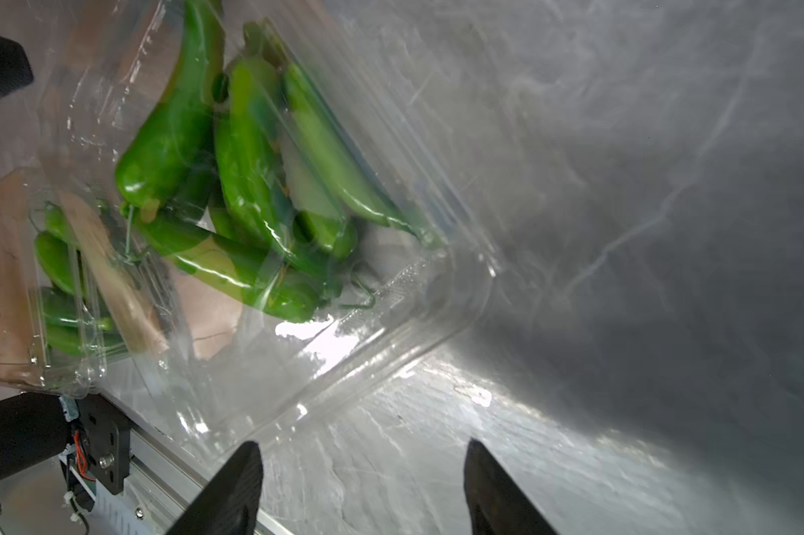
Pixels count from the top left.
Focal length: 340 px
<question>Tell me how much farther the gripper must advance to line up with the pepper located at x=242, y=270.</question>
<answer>7 cm</answer>
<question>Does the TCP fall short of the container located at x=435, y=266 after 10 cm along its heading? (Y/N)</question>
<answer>N</answer>
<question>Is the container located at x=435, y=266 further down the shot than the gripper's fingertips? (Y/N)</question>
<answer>N</answer>
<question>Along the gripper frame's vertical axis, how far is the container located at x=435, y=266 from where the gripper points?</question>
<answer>up 2 cm</answer>
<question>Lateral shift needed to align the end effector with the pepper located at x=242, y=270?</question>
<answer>left 6 cm</answer>
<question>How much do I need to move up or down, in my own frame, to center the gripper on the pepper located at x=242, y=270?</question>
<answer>up 2 cm</answer>
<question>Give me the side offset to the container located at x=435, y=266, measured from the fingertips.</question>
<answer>right 3 cm</answer>
